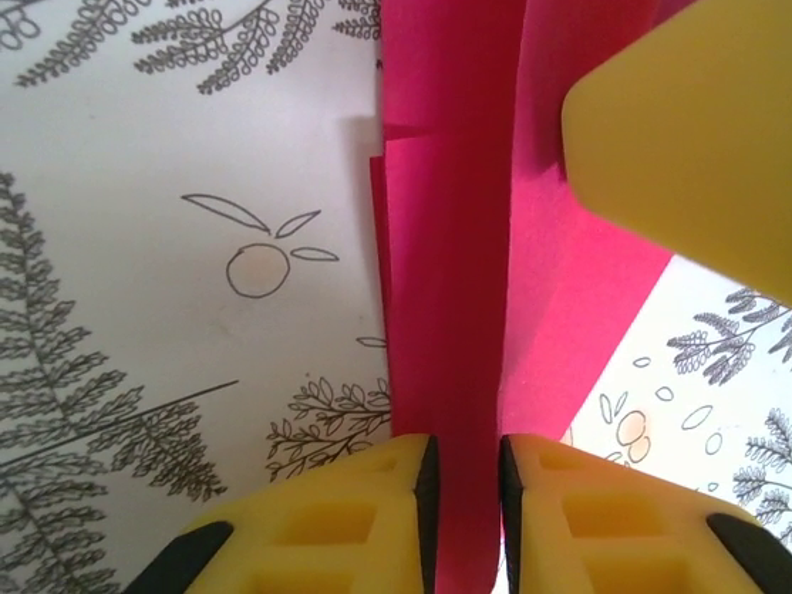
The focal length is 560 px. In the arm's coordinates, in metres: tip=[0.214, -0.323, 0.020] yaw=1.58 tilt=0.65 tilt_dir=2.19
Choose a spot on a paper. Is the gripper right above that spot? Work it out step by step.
Paper: pixel (448, 198)
Where the gripper would land: (459, 450)
Error right in the picture ≈ -0.001 m
Error up in the picture ≈ 0.044 m
Picture right, in the arm's axes = (cos(yaw), sin(yaw)) = (cos(1.58), sin(1.58)) = (-0.009, 1.000)
Picture up, in the arm's axes = (-sin(yaw), cos(yaw)) = (-1.000, -0.009)
Move = error right × picture right + error up × picture up = -0.001 × (-0.009, 1.000) + 0.044 × (-1.000, -0.009) = (-0.044, -0.001) m
Goal = tip + move = (0.214, -0.323) + (-0.044, -0.001) = (0.170, -0.324) m
Length of the move = √((-0.044)² + (-0.001)²) = 0.044 m
Lined up (within 0.02 m)? 0.044 ≥ 0.02, so no
